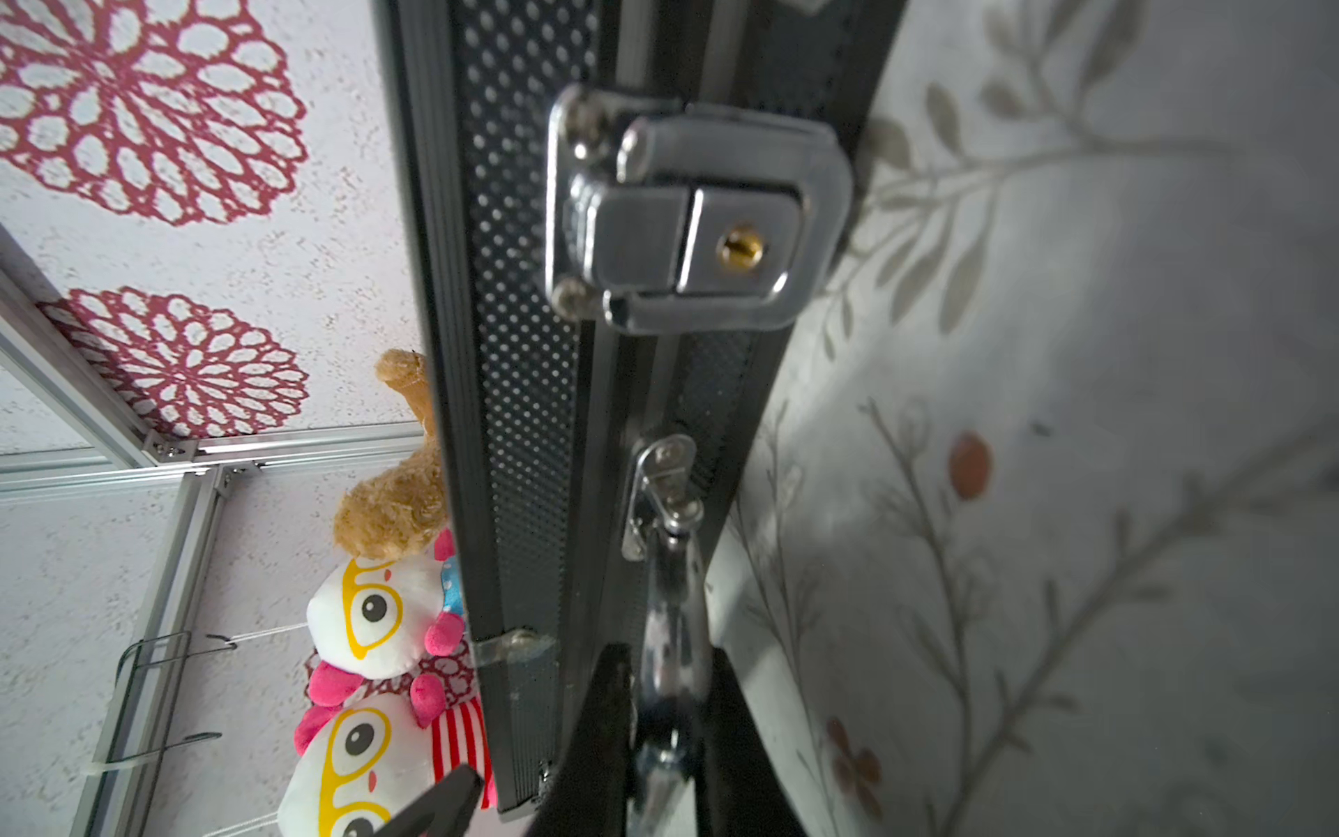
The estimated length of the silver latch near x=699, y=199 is 43 millimeters.
